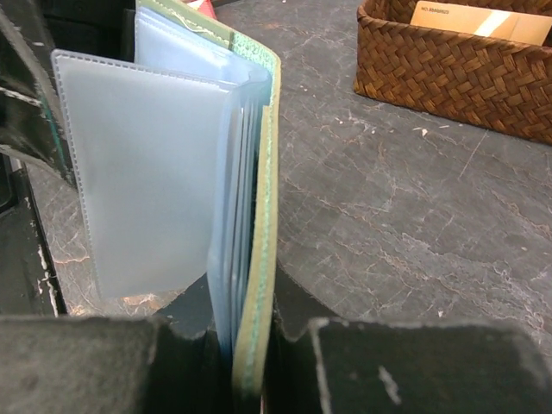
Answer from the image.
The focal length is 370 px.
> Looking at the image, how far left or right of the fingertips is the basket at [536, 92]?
That's 0.203 m to the right.
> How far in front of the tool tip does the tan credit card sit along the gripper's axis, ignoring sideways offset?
I'd say 0.236 m.
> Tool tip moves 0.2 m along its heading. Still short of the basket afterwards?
No.
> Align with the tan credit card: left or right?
From what I can see, right.
